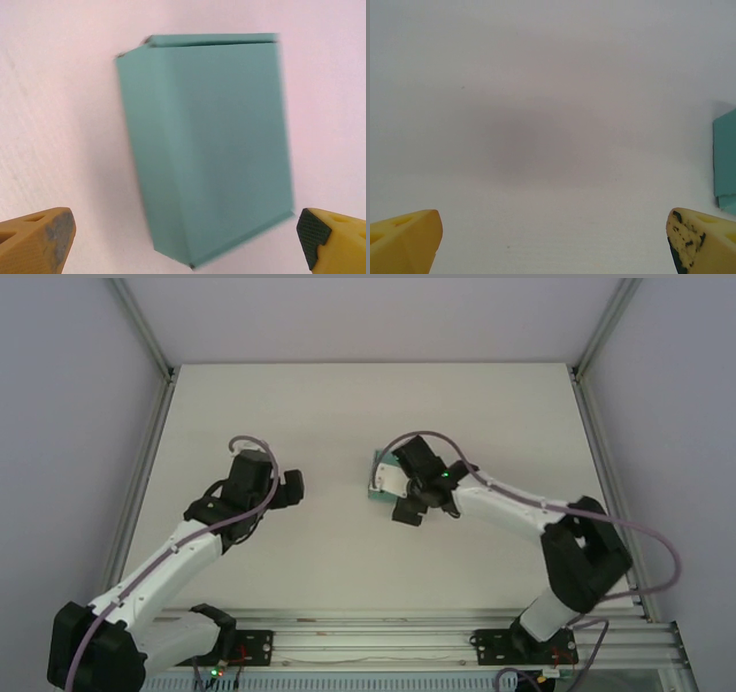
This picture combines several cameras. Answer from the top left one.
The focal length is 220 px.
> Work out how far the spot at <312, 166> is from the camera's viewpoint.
Somewhere near 0.259 m.
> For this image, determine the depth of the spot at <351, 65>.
Close to 0.282 m.
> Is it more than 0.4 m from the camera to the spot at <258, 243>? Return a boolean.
False
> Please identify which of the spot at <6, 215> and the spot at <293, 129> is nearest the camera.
the spot at <6, 215>
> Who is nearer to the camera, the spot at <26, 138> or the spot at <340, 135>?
The spot at <26, 138> is closest.
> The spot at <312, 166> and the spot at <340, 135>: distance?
0.062 m or so.
